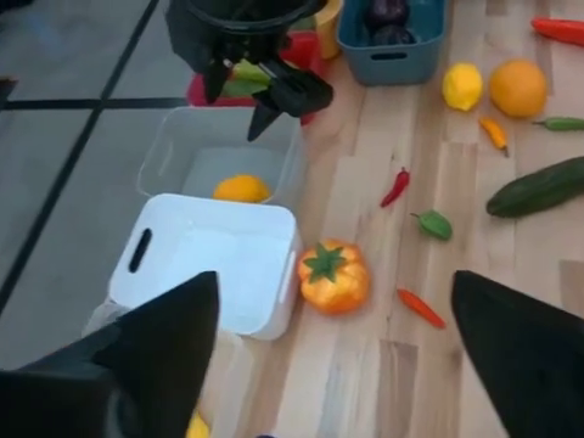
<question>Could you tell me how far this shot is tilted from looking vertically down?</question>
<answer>31 degrees</answer>
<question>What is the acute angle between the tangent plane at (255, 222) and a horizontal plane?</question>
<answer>86 degrees</answer>
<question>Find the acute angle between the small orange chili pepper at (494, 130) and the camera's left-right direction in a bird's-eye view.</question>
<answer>73 degrees</answer>
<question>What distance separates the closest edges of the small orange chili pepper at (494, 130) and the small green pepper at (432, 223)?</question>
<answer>0.122 metres</answer>
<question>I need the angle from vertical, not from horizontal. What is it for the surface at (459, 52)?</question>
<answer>90 degrees</answer>
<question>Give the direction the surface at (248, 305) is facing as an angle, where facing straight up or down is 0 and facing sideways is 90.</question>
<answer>0 degrees</answer>
